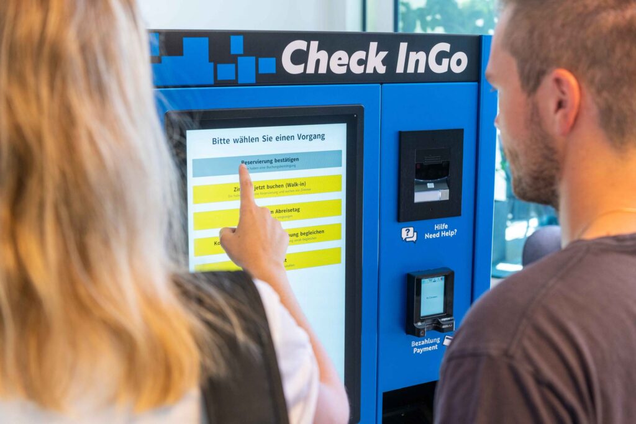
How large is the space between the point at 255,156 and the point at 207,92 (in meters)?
0.18

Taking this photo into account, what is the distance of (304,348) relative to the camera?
0.90 meters

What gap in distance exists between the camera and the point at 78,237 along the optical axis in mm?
771

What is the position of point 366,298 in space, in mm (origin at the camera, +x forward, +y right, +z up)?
(1816, 123, -220)

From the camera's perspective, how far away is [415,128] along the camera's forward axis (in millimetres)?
1807

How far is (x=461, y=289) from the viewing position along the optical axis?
1.97m

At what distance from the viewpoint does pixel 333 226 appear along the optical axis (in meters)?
1.74

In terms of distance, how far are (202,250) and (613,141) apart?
0.90 metres

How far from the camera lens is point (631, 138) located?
107cm

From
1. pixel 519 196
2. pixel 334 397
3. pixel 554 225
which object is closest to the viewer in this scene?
pixel 334 397

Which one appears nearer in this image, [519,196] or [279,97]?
[519,196]

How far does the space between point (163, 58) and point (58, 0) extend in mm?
749

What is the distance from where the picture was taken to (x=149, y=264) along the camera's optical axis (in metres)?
0.82

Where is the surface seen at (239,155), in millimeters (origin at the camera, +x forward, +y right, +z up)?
(1603, -177, 127)

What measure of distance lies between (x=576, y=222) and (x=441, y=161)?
0.79 metres

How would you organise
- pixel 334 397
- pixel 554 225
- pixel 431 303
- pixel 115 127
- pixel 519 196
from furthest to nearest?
pixel 554 225
pixel 431 303
pixel 519 196
pixel 334 397
pixel 115 127

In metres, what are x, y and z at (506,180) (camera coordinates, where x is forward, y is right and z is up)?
(3.75, 0.99, 0.16)

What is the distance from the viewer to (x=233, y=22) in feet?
11.4

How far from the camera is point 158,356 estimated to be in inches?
30.4

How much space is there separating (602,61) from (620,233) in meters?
0.28

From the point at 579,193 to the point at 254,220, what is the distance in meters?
0.64

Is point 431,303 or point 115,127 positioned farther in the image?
point 431,303

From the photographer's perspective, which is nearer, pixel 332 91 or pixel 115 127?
pixel 115 127
